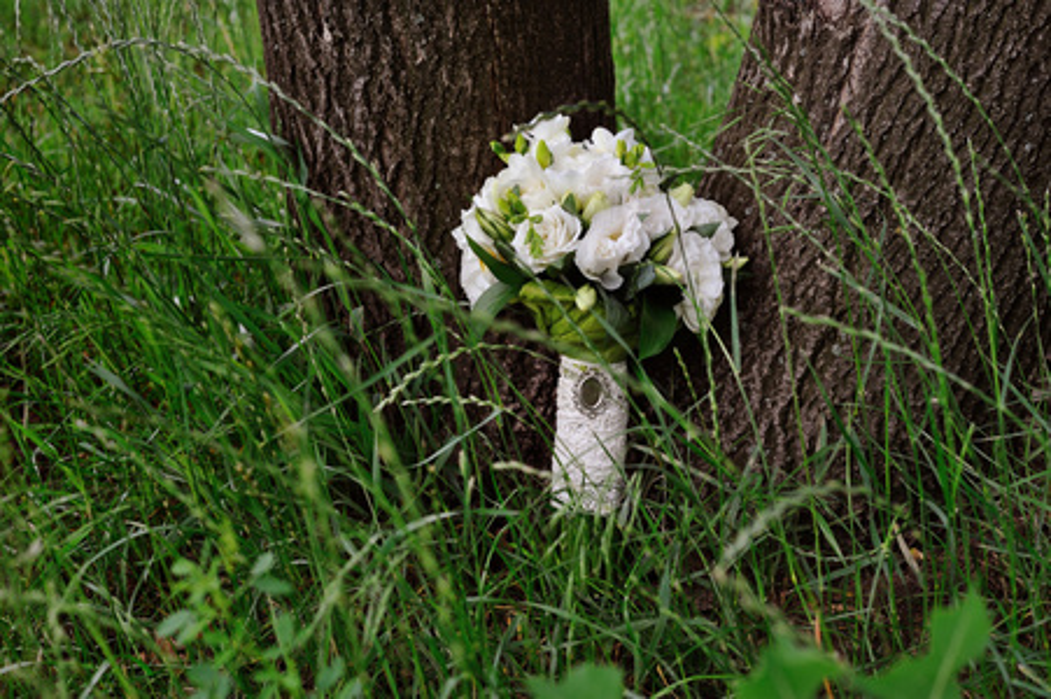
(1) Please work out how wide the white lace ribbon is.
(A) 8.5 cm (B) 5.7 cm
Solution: (B)
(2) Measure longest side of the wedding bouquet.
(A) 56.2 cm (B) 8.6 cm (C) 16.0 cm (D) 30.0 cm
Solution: (D)
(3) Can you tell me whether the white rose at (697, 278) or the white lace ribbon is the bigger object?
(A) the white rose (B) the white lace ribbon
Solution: (B)
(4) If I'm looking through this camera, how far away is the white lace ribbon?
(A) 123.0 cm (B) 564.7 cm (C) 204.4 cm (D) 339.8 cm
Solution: (A)
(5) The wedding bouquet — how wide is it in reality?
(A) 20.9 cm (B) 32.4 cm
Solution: (A)
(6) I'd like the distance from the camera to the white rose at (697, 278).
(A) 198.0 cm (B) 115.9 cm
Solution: (B)
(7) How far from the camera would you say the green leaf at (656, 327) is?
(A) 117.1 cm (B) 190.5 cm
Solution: (A)
